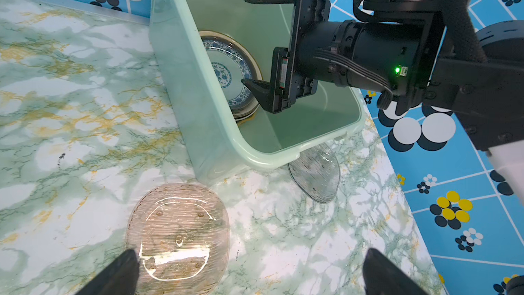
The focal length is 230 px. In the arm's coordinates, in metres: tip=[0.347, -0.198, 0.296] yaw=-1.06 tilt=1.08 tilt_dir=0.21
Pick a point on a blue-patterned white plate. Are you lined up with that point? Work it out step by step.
Blue-patterned white plate: at (234, 65)
Where the gripper would land if it went straight down: (144, 271)
Offset right in the picture ≈ 0.091 m
Offset up in the picture ≈ 0.342 m
Picture right, in the arm's axes = (cos(yaw), sin(yaw)) = (cos(-1.06), sin(-1.06)) = (0.489, -0.872)
Picture up, in the arm's axes = (-sin(yaw), cos(yaw)) = (0.872, 0.489)
Move = offset right × picture right + offset up × picture up = 0.091 × (0.489, -0.872) + 0.342 × (0.872, 0.489) = (0.343, 0.088) m
Goal = tip + move = (0.347, -0.198) + (0.343, 0.088) = (0.690, -0.110) m
Length of the move = √(0.343² + 0.088²) = 0.354 m
Lined up (within 0.02 m)? 0.354 ≥ 0.02, so no
